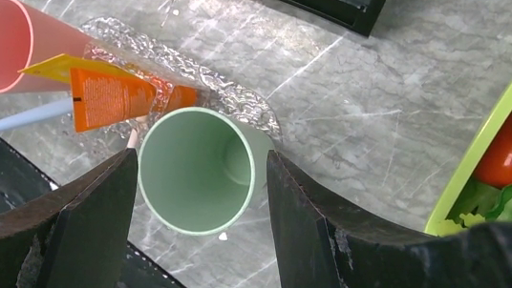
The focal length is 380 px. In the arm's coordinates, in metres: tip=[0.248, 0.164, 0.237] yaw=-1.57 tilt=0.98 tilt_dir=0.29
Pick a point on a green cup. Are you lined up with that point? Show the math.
Green cup: pixel (201, 157)
Spot straight below the gripper: (302, 143)
Gap right in the picture ≈ -0.083 m
Gap up in the picture ≈ -0.013 m
Picture right, in the arm's axes = (cos(yaw), sin(yaw)) = (cos(-1.57), sin(-1.57)) = (0.001, -1.000)
Picture up, in the arm's axes = (-sin(yaw), cos(yaw)) = (1.000, 0.001)
Move = gap right * picture right + gap up * picture up = -0.083 * (0.001, -1.000) + (-0.013) * (1.000, 0.001) = (-0.013, 0.083) m
New position = tip + move = (0.248, 0.164) + (-0.013, 0.083) = (0.235, 0.247) m
Distance to move = sqrt((-0.013)^2 + 0.083^2) = 0.084 m
Lined up (within 0.02 m)? 0.084 >= 0.02, so no
